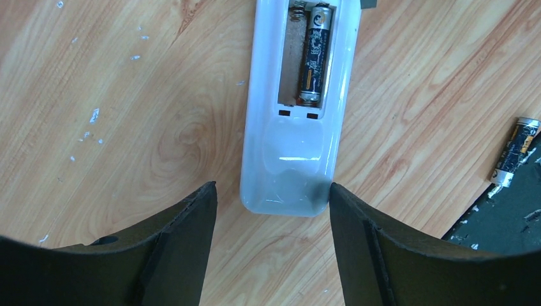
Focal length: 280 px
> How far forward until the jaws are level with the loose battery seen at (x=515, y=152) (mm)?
~24 mm
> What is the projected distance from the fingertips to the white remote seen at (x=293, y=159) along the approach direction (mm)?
~7 mm
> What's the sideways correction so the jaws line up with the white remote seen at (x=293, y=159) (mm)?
right: 11 mm
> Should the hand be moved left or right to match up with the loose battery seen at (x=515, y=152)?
right
